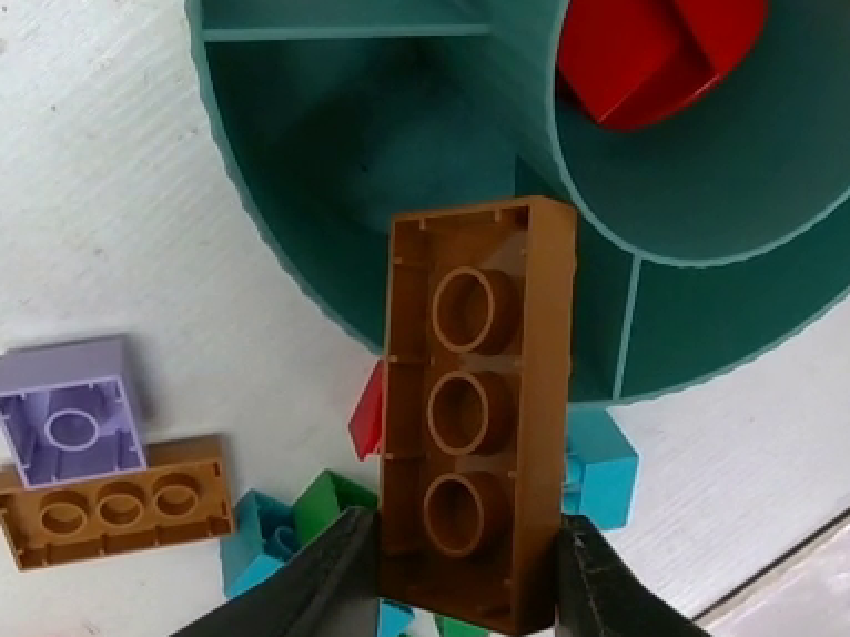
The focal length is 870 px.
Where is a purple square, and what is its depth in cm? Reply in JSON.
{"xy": [63, 398], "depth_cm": 22.8}
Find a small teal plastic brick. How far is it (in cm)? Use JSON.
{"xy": [600, 460], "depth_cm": 28.5}
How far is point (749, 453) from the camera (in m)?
0.351
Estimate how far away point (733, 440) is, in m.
0.344
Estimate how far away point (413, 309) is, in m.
0.142
